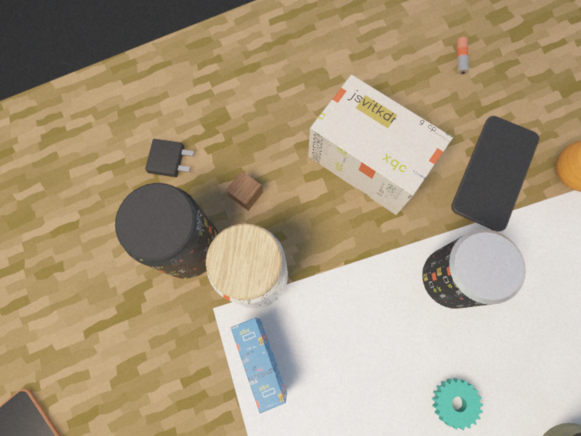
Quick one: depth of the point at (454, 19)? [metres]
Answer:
The depth is 0.636 m.
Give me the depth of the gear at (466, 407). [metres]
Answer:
That's 0.501 m.
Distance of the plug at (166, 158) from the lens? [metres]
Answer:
The plug at (166, 158) sits about 0.577 m away.
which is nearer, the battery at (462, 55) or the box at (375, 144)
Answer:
It's the box.
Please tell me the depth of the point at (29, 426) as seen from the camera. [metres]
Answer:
That's 0.509 m.
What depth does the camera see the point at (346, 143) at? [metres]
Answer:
It's about 0.500 m away.
